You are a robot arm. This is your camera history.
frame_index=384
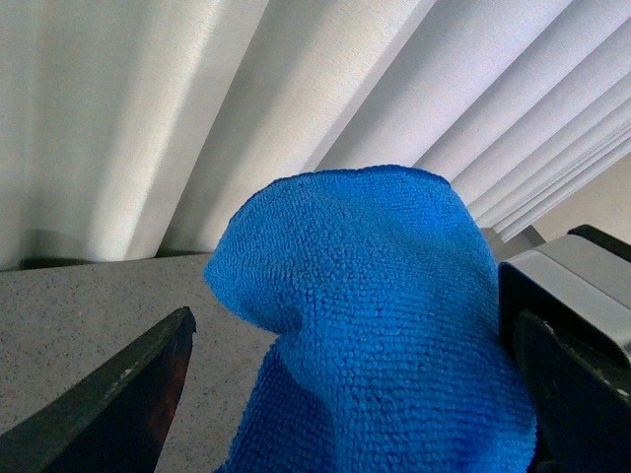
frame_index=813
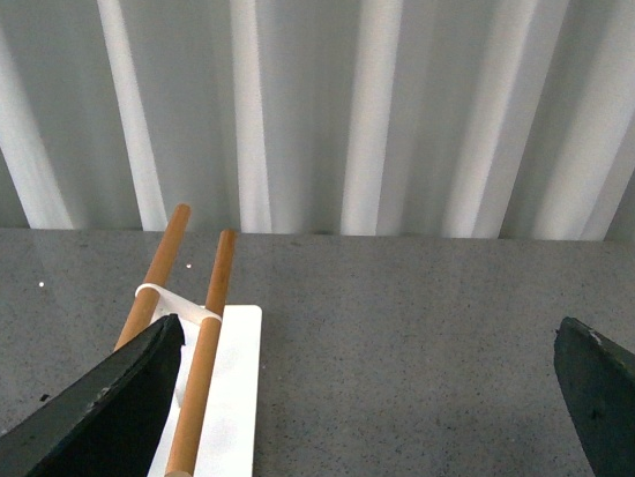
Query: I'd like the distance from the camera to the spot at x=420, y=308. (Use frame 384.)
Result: about 9.9cm
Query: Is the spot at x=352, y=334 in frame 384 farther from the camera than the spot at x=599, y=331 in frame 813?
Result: no
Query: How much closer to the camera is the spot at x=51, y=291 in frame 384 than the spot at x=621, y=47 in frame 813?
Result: 11.4cm
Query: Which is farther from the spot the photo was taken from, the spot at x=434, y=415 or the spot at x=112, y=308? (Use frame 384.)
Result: the spot at x=112, y=308
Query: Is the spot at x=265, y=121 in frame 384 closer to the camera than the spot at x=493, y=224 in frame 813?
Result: yes
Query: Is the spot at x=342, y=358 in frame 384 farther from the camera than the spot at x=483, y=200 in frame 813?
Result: no
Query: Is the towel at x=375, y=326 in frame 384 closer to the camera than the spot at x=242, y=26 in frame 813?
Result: yes
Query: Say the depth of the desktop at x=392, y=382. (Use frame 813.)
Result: about 43.5cm
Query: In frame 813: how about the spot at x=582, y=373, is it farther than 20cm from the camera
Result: no
